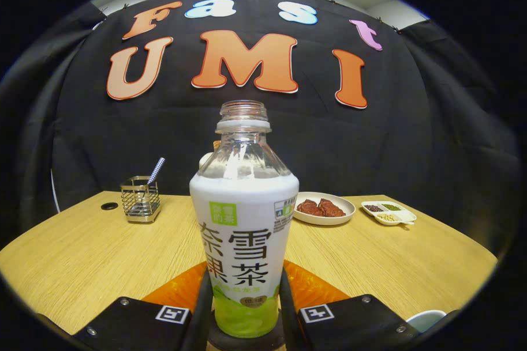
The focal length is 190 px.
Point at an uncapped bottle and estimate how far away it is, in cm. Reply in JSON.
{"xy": [245, 223], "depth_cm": 8.0}
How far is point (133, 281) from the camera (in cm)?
18.6
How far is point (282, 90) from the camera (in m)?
0.53
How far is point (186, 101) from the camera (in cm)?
51.7
